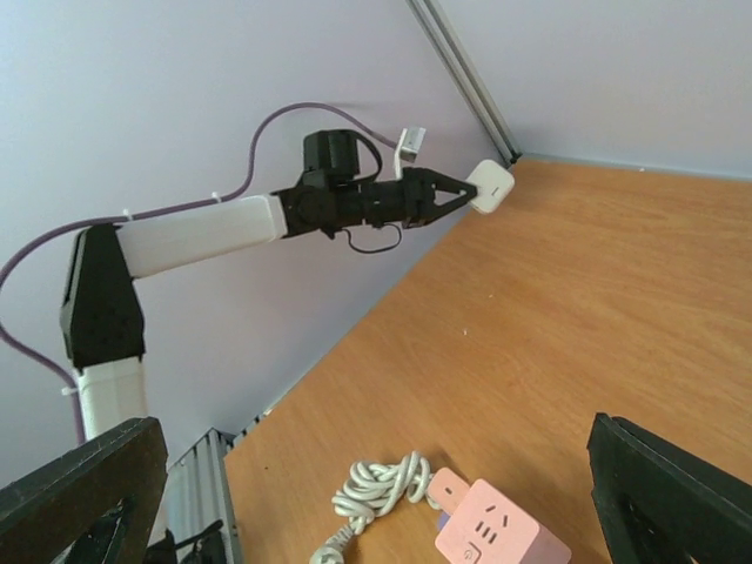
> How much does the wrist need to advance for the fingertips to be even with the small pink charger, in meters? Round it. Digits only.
0.14
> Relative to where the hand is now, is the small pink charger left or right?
right
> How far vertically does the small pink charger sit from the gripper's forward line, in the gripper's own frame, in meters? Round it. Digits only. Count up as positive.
-0.22
